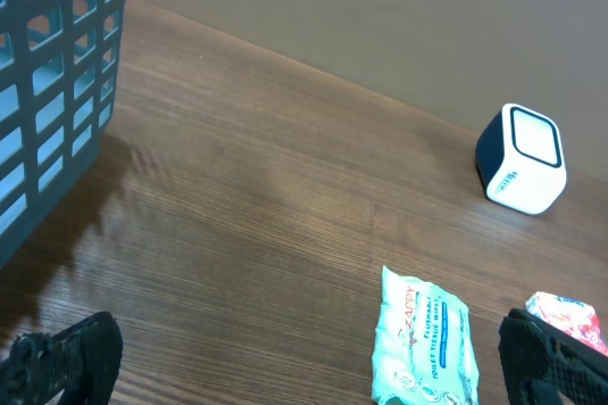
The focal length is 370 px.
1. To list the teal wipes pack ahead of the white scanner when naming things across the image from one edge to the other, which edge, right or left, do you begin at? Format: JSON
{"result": "left"}
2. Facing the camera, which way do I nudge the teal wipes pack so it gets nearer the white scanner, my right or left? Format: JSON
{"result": "left"}
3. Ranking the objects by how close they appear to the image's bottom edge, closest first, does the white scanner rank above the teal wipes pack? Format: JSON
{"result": "no"}
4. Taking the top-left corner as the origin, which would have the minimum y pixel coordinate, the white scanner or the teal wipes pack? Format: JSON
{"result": "the white scanner"}
